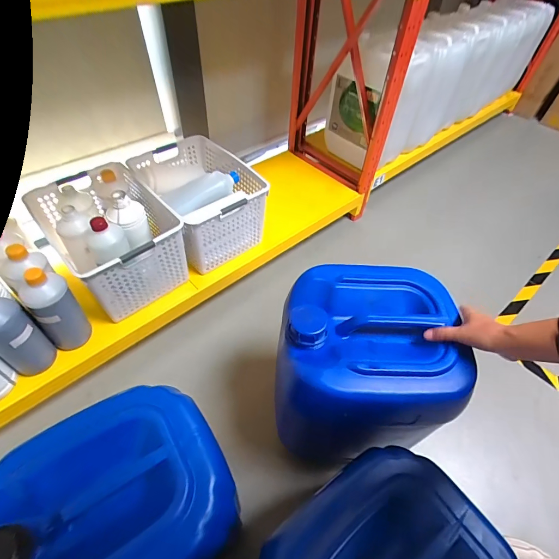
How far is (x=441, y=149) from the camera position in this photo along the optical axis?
1.707 meters

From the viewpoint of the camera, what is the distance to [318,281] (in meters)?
0.602

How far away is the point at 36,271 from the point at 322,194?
1.082 meters

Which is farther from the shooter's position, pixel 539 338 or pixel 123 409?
pixel 123 409

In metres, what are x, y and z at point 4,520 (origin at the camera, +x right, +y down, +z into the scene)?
(-0.346, 0.303, 0.426)

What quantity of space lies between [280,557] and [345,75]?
1.298 m

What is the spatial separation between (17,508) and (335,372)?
0.445 m

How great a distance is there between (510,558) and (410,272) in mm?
414

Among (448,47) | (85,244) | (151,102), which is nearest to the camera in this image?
(85,244)

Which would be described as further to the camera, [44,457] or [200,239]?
[200,239]

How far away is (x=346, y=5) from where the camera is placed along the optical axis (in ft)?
3.403

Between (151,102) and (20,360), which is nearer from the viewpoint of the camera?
(20,360)

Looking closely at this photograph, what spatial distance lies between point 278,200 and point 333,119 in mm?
393

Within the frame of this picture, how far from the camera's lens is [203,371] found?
3.121 feet

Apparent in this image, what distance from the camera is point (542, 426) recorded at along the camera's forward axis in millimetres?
890

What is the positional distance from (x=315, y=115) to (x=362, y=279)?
127.5 cm

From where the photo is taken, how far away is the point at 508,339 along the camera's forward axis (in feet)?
1.508

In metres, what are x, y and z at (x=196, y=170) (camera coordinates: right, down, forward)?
(-0.262, -0.346, 1.075)

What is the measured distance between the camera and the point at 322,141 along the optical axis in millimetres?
1448

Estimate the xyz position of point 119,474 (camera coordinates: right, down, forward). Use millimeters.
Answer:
(-208, 254, 441)

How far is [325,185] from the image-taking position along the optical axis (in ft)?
4.582

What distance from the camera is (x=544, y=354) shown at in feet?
1.444

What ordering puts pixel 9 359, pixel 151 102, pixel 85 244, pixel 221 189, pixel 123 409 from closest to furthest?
pixel 123 409 < pixel 9 359 < pixel 85 244 < pixel 221 189 < pixel 151 102
